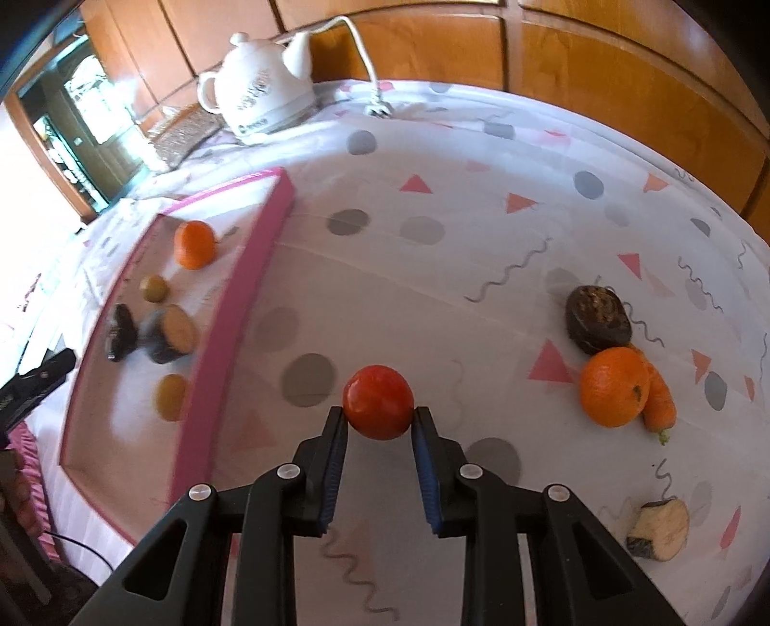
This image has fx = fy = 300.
**Question:** In this image, is the red fruit at (378, 400) narrower than 1.7 inches?
Options: No | Yes
**Answer:** Yes

**Question:** I'm trying to tell which is farther from the camera, the white kettle or the dark round fruit at (597, 320).
Options: the white kettle | the dark round fruit
**Answer:** the white kettle

